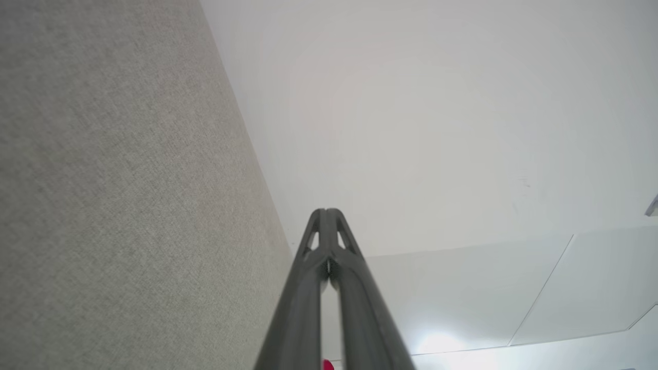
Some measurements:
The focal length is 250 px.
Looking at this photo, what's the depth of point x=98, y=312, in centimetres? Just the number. 13
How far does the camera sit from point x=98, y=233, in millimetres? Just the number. 137
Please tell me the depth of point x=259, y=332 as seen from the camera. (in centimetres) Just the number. 32
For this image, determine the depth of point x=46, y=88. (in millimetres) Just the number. 119
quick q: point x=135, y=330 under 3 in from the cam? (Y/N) N
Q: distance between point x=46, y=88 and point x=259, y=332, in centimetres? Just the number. 32
